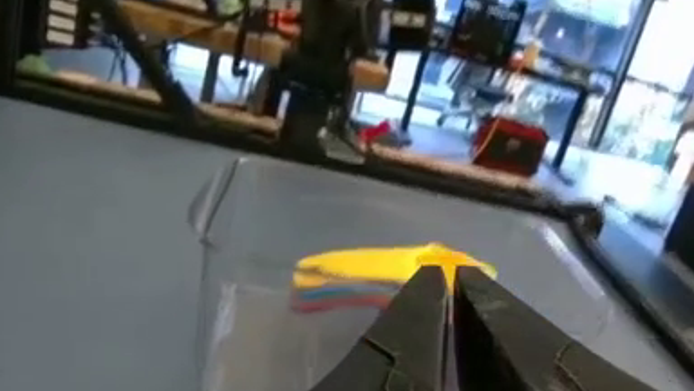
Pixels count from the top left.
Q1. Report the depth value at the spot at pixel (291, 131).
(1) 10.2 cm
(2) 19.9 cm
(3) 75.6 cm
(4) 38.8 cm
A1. (3) 75.6 cm

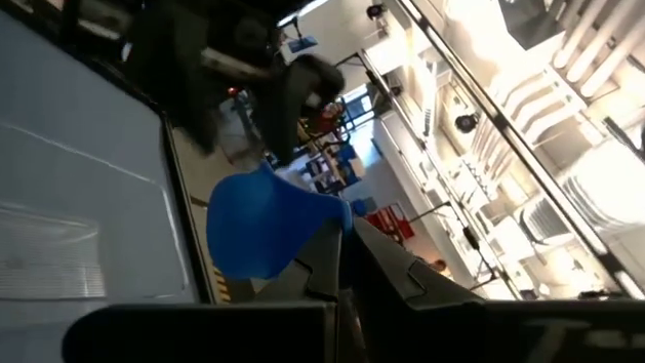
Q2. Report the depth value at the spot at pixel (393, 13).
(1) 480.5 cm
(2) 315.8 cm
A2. (1) 480.5 cm

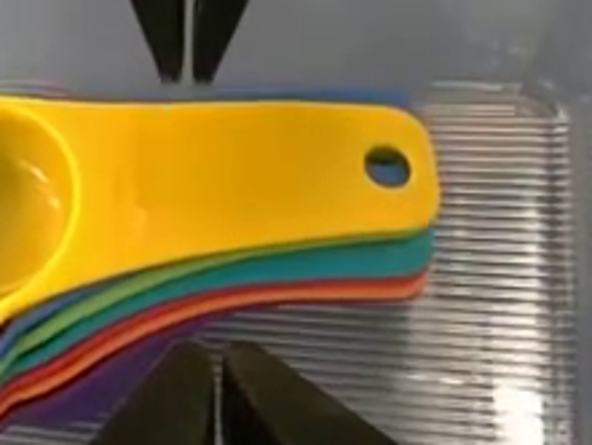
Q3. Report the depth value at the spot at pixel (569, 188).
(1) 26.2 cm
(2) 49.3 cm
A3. (1) 26.2 cm

